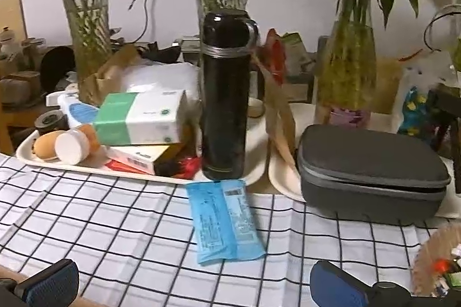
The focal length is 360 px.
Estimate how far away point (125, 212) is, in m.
0.472
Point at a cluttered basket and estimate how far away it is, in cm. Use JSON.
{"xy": [428, 265], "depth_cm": 34.8}
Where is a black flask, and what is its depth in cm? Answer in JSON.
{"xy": [225, 94], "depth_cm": 44.5}
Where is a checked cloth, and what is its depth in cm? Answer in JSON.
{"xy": [116, 227], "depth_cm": 45.0}
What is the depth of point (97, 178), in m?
0.534
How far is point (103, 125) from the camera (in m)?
0.517
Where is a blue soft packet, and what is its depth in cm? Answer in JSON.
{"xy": [225, 222], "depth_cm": 43.0}
